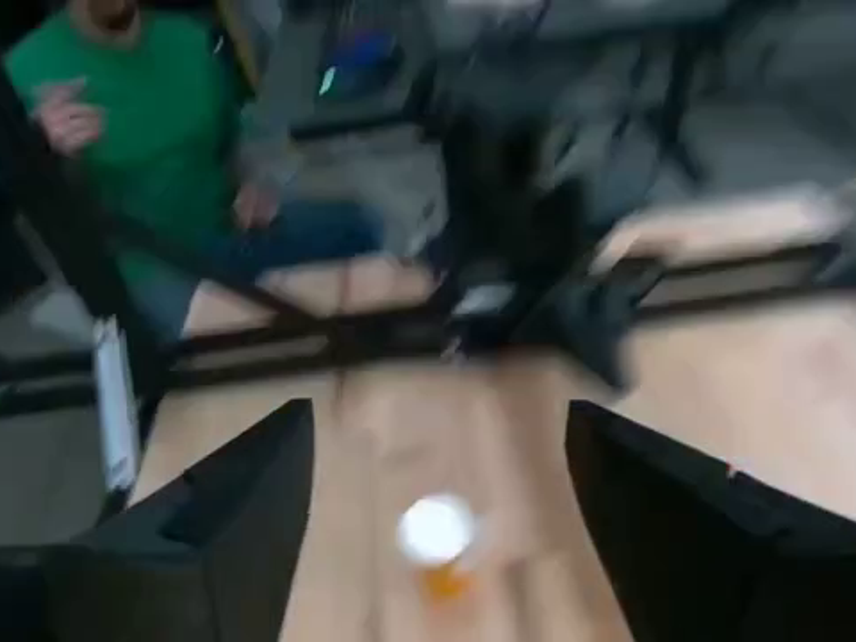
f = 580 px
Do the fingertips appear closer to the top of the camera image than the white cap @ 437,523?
Yes.
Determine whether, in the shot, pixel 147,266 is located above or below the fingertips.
Above.
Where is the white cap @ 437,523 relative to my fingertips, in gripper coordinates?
1.8cm to the right; 20.6cm down; 21.9cm forward.
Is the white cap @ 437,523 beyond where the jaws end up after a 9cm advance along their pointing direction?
Yes.
